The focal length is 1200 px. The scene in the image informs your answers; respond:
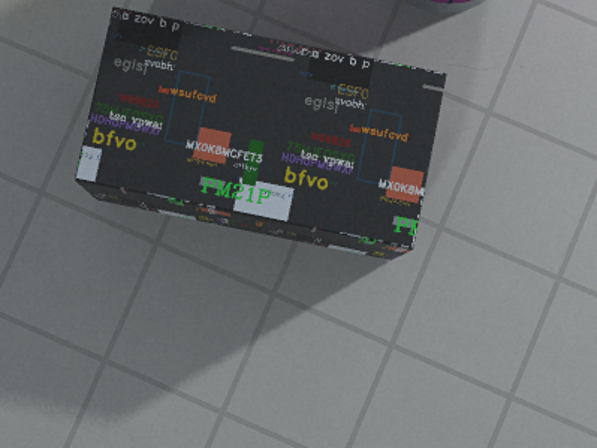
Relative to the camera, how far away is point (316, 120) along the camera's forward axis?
43.4 centimetres

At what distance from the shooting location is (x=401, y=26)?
0.507m

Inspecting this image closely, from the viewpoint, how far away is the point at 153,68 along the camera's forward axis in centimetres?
43.3

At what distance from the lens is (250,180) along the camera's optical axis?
0.431 m

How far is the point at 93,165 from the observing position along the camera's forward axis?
0.429 meters

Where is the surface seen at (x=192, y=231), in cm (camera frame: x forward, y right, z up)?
(49.6, -4.4, -0.3)

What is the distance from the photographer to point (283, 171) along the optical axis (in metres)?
0.432

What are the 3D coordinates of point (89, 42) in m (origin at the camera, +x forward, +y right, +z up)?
(0.501, -0.088, 0.076)

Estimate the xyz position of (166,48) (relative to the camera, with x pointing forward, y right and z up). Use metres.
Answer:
(0.434, -0.048, 0.064)

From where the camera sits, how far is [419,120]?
0.436 metres

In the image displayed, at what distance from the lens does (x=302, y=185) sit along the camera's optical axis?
43.2 centimetres

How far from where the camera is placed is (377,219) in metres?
0.432
